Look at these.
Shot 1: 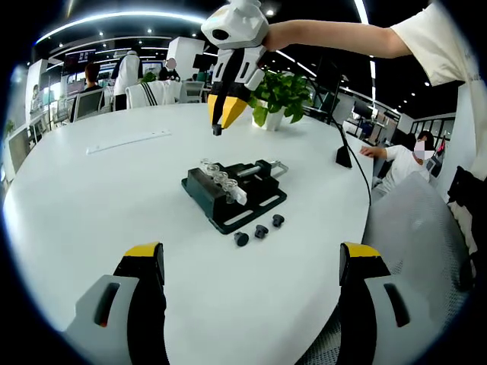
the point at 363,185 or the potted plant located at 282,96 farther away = potted plant located at 282,96
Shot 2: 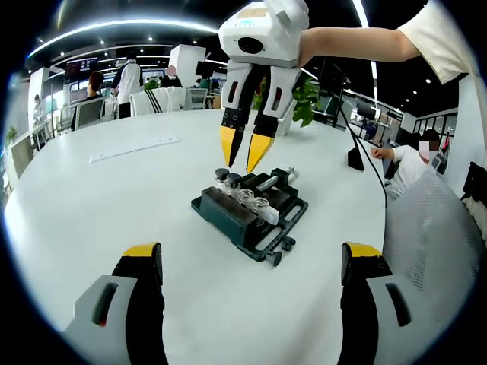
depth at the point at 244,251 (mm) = 174
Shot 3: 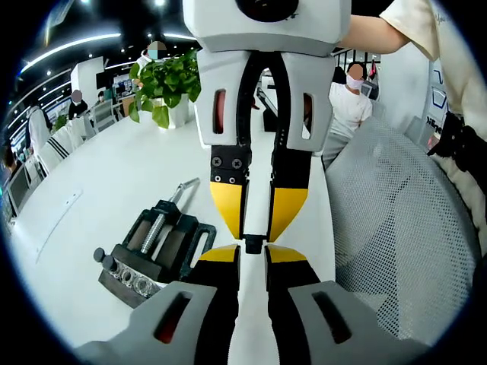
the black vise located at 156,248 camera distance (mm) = 162
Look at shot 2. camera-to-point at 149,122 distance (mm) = 640
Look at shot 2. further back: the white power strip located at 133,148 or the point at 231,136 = white power strip located at 133,148
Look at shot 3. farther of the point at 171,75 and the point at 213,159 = point at 171,75
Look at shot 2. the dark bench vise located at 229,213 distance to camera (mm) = 175
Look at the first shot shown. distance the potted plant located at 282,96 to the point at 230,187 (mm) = 524
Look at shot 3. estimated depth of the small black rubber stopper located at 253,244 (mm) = 111
